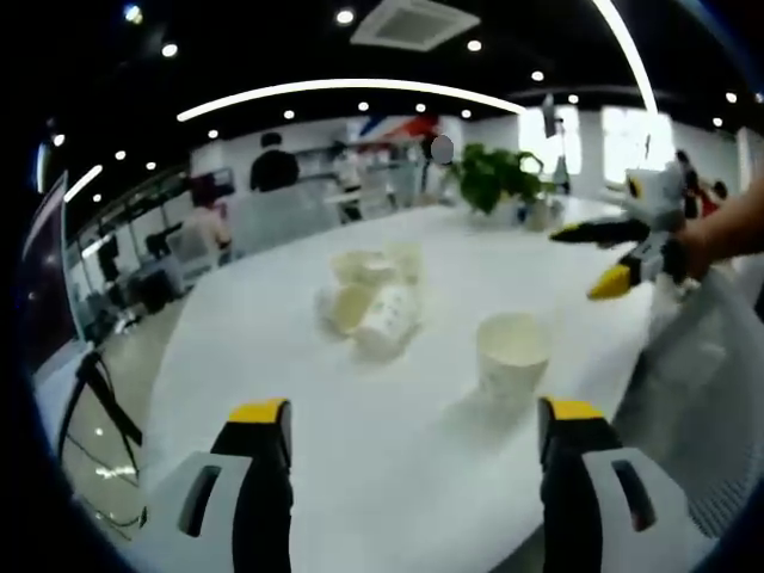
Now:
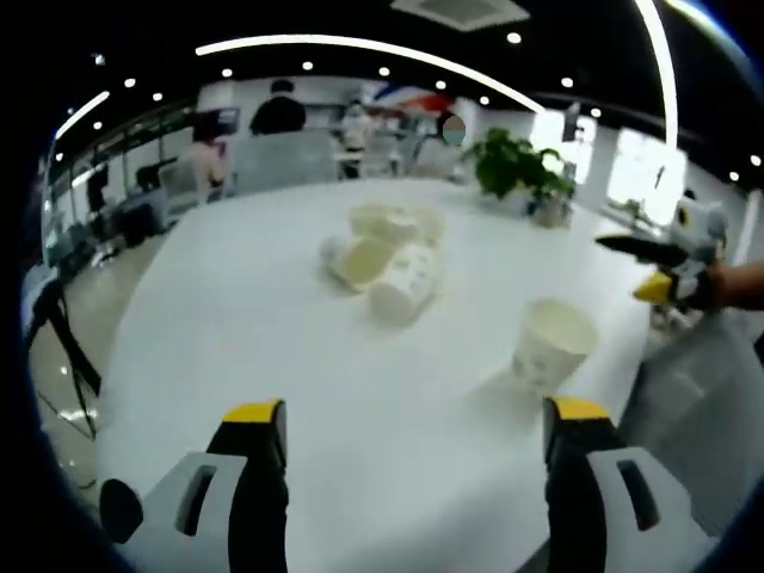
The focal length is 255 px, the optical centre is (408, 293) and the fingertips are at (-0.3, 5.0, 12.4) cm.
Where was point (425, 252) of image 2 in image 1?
[401, 290]
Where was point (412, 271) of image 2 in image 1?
[387, 311]
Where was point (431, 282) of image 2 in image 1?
[407, 317]
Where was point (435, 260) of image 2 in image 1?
[410, 296]
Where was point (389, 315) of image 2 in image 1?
[375, 353]
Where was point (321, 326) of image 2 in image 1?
[318, 370]
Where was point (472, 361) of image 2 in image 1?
[447, 384]
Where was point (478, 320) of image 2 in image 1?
[457, 344]
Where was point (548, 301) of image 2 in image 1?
[500, 317]
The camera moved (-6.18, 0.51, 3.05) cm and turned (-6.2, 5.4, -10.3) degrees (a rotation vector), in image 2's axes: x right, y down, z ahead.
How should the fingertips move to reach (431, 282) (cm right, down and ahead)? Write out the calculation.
Same point in image 1: (407, 317)
Lens distortion: small
Without the rotation = (407, 317) rotated by (6.2, -5.4, 10.3) degrees = (381, 287)
Disparity in x = 381 - 431 = -50 px
Pixels from centre = 381 - 408 = -27 px
Depth = (focal length * move right - pixels from centre * move ahead) / disparity = (255 * (-6.18) - (-27) * 3.05) / (-50) = (-1575.9 - (-82.35)) / (-50) = -1493.55 / (-50) = 29.9 cm
Right of the camera = (x - centre x) * depth / focal length = (431 - 408) * 29.9 / 255 = 2.7 cm
Down from the camera = (y - centre y) * depth / focal length = (282 - 293) * 29.9 / 255 = -1.3 cm
From the fingertips = (right, down, depth) - fingertips = (2.7, -1.3, 29.9) - (-0.3, 5.0, 12.4) = (3.0, -6.3, 17.5) cm
Between the fingers? no
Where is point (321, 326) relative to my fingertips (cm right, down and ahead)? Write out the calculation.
Same point in image 1: (318, 370)
Lens distortion: too large to triangulate
Depth ≈ 26.9 cm
Right of the camera ≈ -9.6 cm
Down from the camera ≈ 3.7 cm
From the fingertips = (right, down, depth) - fingertips = (-9.6, 3.7, 26.9) - (-0.3, 5.0, 12.4) = (-9.3, -1.3, 14.5) cm
Between the fingers? no
